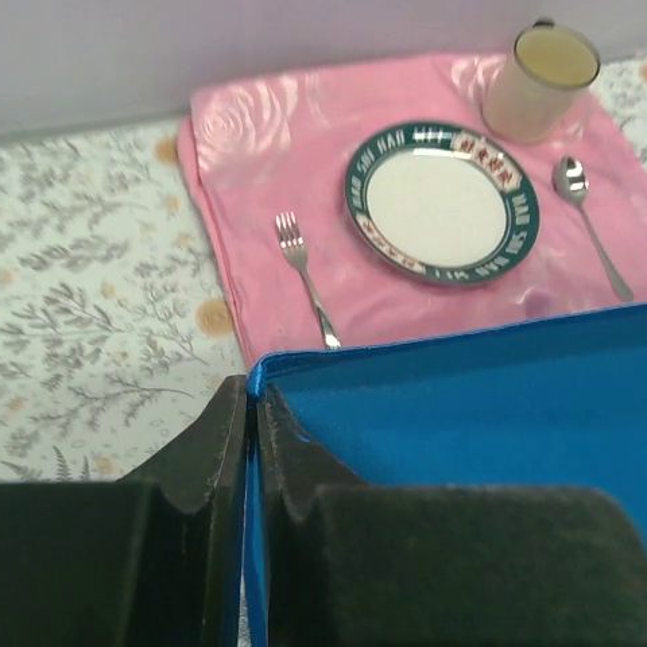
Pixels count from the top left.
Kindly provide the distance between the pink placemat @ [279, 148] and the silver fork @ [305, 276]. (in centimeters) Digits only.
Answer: 15
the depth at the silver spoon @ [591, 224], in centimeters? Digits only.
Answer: 55
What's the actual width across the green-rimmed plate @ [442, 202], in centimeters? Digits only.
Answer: 20
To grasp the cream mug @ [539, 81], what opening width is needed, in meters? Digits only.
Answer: 0.08
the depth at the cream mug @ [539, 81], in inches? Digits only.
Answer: 21
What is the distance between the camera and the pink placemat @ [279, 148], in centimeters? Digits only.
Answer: 56
